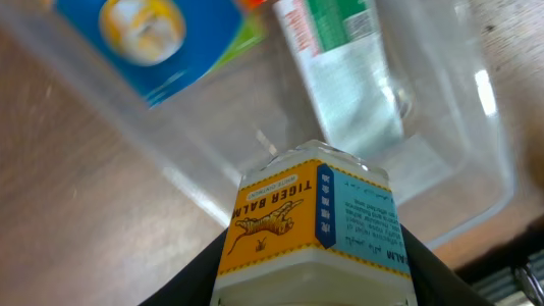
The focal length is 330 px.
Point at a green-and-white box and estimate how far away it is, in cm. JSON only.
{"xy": [338, 60], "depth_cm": 20.1}
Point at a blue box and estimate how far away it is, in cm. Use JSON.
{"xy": [145, 9], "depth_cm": 11.6}
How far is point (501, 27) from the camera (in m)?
0.24
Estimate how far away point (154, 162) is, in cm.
24.3
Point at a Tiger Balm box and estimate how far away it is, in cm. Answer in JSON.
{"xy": [313, 219], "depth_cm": 6.3}
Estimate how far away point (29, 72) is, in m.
0.20
